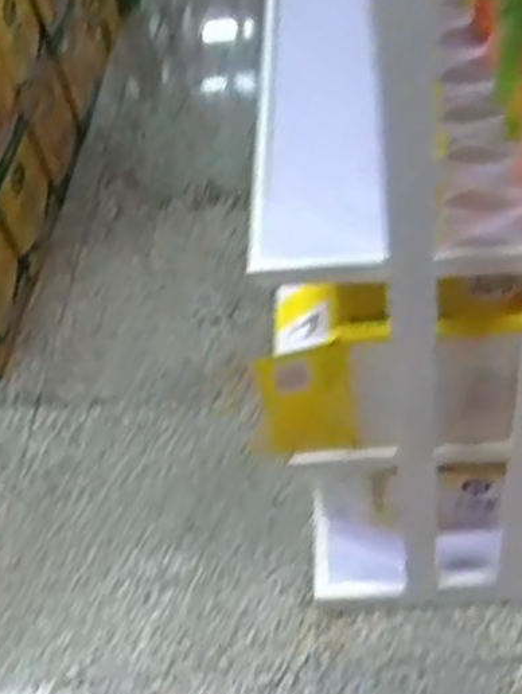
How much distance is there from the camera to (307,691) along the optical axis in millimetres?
1451

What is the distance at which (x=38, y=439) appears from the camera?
1.849m

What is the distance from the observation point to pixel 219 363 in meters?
1.949

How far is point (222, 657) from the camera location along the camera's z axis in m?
1.567

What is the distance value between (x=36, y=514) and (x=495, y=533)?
877 millimetres

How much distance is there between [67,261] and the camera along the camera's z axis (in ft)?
7.238

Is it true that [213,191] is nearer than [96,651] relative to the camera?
No

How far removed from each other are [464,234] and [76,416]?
108.5 cm

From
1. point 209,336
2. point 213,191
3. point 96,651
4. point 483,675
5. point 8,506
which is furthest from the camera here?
point 213,191

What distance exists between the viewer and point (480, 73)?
3.824 ft

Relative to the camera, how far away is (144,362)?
191.6 cm

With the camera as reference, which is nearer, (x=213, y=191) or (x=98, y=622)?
(x=98, y=622)

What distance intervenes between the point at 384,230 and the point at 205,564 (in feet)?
3.005

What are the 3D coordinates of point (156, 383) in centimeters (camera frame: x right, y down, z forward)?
(-21.6, 7.7, 193.3)

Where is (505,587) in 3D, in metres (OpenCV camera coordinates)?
(0.401, 0.393, 1.444)

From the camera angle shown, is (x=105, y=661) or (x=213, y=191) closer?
(x=105, y=661)

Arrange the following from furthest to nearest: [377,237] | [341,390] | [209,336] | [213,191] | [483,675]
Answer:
[213,191], [209,336], [483,675], [341,390], [377,237]

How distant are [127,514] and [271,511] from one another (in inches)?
10.44

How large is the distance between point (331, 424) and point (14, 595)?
0.814 m

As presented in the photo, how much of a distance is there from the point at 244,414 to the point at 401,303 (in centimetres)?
89.6

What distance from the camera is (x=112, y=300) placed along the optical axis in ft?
7.102

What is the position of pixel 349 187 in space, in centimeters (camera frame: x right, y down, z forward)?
(9.9, -17.6, 98.1)

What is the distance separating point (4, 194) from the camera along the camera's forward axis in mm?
2063
